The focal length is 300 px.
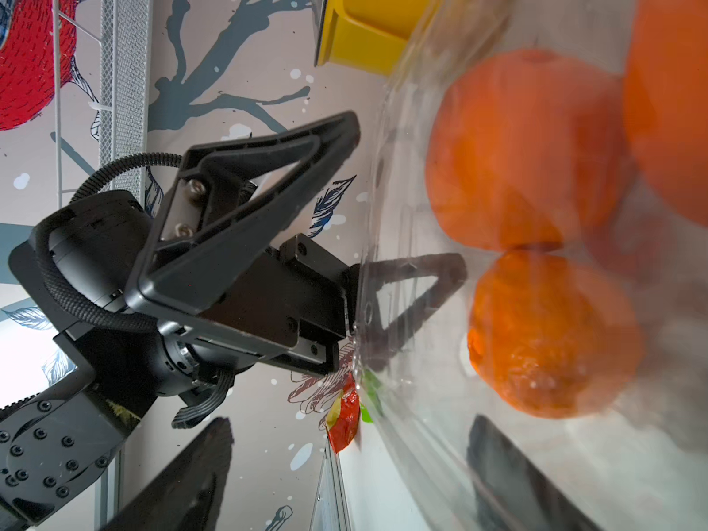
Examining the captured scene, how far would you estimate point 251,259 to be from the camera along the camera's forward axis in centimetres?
10.0

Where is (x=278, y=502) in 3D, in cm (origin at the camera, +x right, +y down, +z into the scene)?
(-15.4, 44.9, 60.7)

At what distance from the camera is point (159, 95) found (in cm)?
39.9

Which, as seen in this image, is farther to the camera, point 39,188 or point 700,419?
point 39,188

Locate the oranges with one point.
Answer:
(552, 336)

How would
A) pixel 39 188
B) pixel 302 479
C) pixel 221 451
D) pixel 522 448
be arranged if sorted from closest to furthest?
pixel 221 451 → pixel 522 448 → pixel 39 188 → pixel 302 479

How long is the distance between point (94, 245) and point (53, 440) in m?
0.101

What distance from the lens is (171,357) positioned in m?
0.167

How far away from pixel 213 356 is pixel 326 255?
0.083m

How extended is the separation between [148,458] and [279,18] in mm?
699

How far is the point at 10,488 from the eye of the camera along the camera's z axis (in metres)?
0.158

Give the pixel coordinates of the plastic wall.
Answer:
[410, 414]

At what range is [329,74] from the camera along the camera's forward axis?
1.403ft

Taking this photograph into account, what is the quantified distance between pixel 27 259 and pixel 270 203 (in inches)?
6.48

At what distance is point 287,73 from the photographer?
41.9 centimetres

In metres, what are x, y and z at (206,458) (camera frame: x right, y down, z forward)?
(-0.039, 0.048, 0.079)

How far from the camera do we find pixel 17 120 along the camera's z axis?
0.377 metres

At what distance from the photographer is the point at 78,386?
0.163 metres
